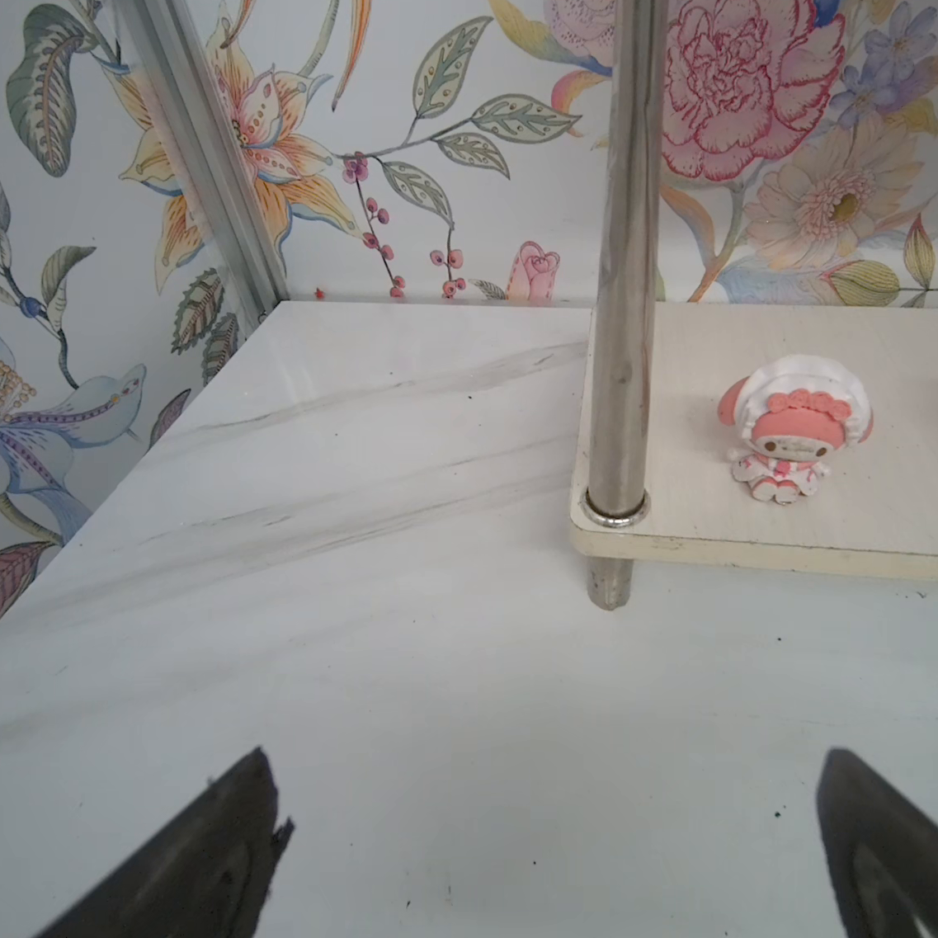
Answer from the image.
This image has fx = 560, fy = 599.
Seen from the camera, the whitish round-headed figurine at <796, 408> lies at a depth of 9 inches.
